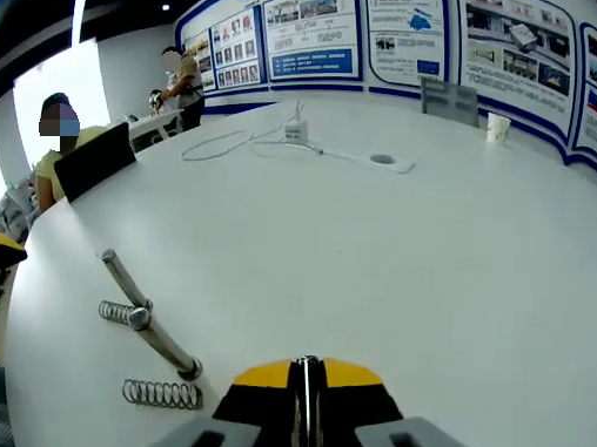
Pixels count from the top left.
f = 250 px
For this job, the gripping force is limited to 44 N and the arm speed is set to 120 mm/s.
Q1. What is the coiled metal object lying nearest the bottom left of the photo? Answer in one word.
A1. Spring

Q2. Which object has the greater depth, the spot at pixel (166, 216) or the spot at pixel (507, 158)? Format: JSON
A2. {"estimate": "spot at pixel (507, 158)"}

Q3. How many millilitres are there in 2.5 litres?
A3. There are 2,500 millilitres in 2.5 litres.

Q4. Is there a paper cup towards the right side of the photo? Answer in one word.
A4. Yes

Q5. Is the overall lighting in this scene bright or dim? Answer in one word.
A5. Bright

Q6. Is the spot near (457, 283) less than 80 mm from the camera? Format: JSON
A6. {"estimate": false}

Q7. Camera-to-spot at pixel (409, 61) range, in millimetres? Format: JSON
A7. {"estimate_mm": 1529}

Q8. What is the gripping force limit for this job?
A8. The gripping force is limited to 44 N.

Q9. Does the spot at pixel (322, 320) lie farther from the camera than the spot at pixel (155, 88)? Format: JSON
A9. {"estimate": false}

